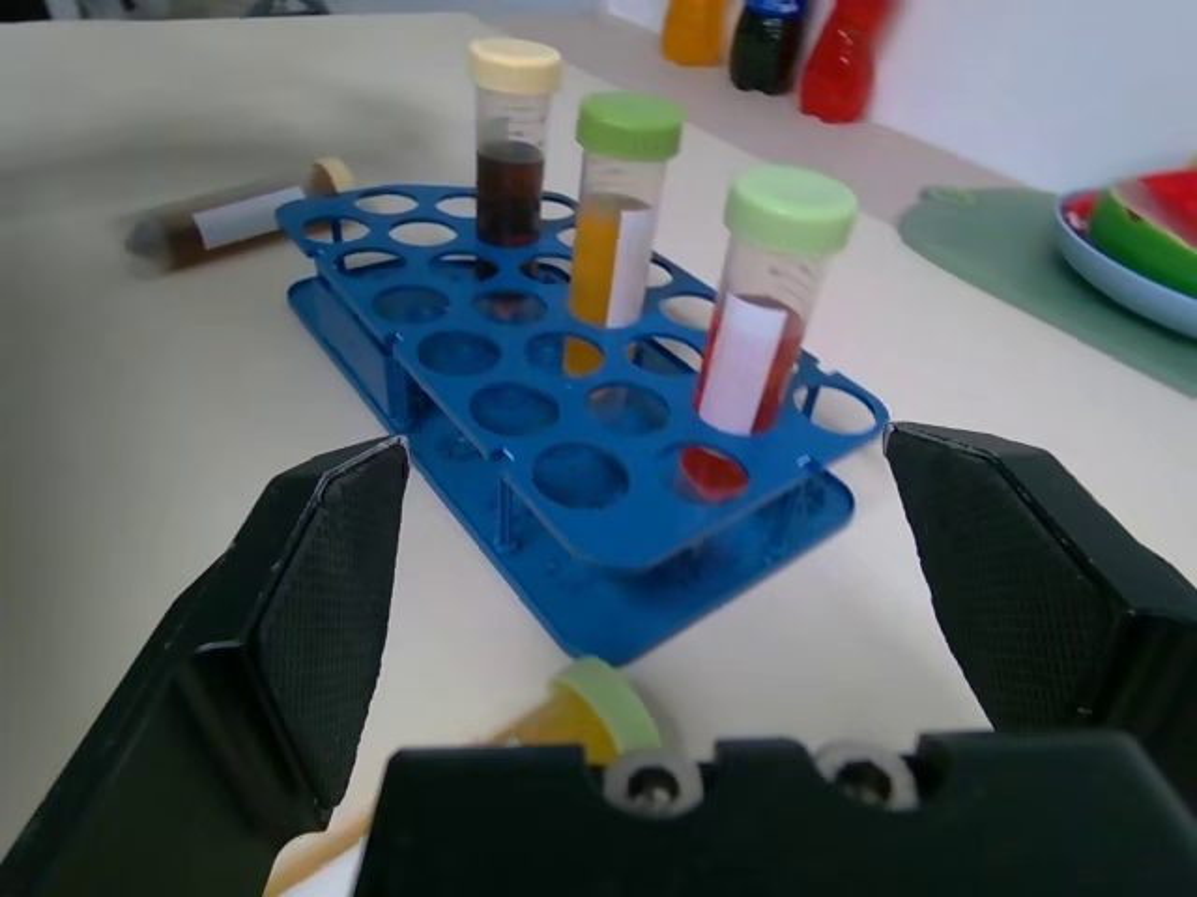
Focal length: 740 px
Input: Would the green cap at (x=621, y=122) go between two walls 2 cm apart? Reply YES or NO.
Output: NO
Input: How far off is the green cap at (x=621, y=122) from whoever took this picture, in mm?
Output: 228
